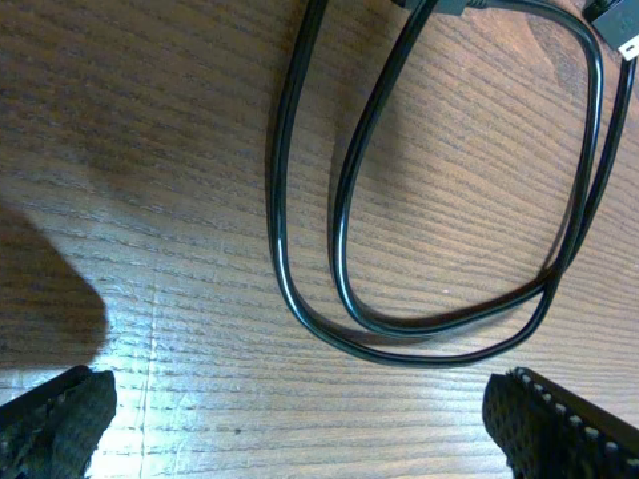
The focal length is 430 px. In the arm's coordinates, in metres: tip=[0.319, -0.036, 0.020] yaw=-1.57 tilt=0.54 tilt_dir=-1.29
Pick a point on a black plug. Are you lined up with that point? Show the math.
Black plug: pixel (623, 19)
Going straight down, the gripper lands at: (241, 327)
Offset right in the picture ~ 0.144 m
Offset up in the picture ~ 0.091 m
Picture right, in the arm's axes = (cos(yaw), sin(yaw)) = (cos(-1.57), sin(-1.57)) = (0.001, -1.000)
Picture up, in the arm's axes = (-sin(yaw), cos(yaw)) = (1.000, 0.001)
Move = offset right * picture right + offset up * picture up = 0.144 * (0.001, -1.000) + 0.091 * (1.000, 0.001) = (0.091, -0.144) m
New position = tip + move = (0.319, -0.036) + (0.091, -0.144) = (0.410, -0.180) m
Length of the move = sqrt(0.091**2 + (-0.144)**2) = 0.170 m
Lined up (within 0.02 m)? 0.170 >= 0.02, so no
